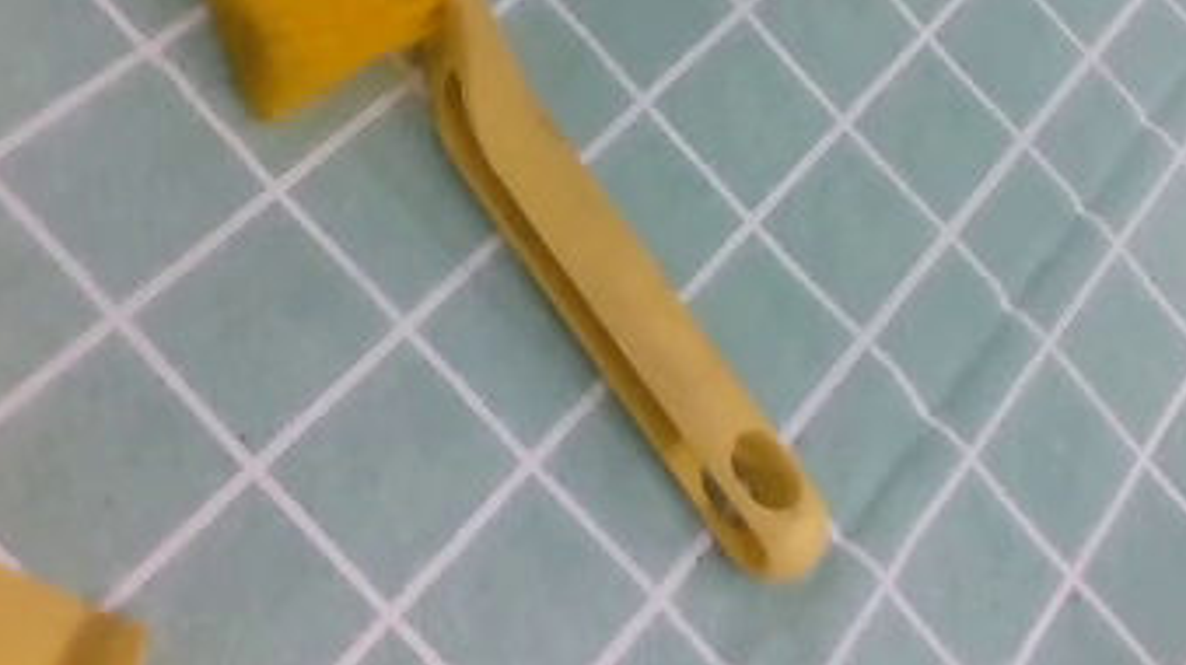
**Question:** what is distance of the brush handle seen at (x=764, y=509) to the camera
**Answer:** 458 mm

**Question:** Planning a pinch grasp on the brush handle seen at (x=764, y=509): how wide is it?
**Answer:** 23 mm

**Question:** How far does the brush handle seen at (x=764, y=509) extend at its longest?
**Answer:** 140 mm

